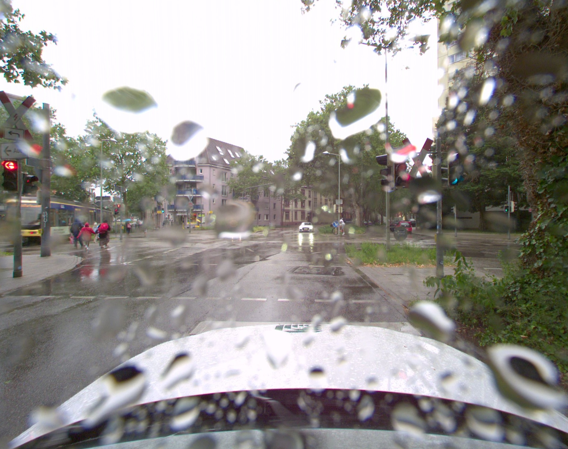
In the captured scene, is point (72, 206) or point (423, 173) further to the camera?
point (72, 206)

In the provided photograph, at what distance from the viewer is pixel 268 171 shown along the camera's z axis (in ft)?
183

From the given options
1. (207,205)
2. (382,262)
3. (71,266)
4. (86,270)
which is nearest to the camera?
(382,262)

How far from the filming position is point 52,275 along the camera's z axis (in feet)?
27.1

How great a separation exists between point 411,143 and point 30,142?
10.3 metres

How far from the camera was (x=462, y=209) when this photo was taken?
656cm

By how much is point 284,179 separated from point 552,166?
45.9m

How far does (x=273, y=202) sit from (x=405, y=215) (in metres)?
63.8

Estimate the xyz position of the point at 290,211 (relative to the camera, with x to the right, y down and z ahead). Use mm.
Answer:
(1836, -3593, 76408)

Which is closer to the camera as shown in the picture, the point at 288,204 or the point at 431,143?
the point at 431,143

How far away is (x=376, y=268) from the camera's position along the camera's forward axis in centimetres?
830

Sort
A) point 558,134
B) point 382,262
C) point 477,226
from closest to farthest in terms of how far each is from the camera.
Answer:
point 477,226
point 382,262
point 558,134

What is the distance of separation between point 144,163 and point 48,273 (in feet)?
125

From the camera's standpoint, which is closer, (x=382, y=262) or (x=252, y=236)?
(x=382, y=262)

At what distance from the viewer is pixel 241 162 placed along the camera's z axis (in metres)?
53.8

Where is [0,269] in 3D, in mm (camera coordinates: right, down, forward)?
(-9220, 1438, 9586)

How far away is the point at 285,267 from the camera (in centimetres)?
857

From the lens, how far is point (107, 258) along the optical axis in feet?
52.2

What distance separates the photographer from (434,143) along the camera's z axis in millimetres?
6665

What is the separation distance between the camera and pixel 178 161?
175ft

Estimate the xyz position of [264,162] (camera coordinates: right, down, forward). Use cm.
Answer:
(-369, -1210, 5562)

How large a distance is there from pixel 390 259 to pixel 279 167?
190 feet

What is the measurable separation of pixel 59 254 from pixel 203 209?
1604 inches
